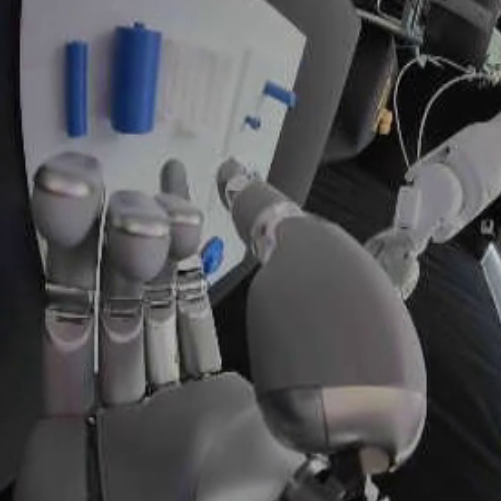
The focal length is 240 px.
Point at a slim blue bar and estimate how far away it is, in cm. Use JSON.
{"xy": [77, 53], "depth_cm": 12.6}
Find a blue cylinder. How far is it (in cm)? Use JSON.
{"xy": [137, 49], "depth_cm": 14.0}
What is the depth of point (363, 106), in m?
1.227
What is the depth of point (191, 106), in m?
0.231
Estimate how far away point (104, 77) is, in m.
0.155
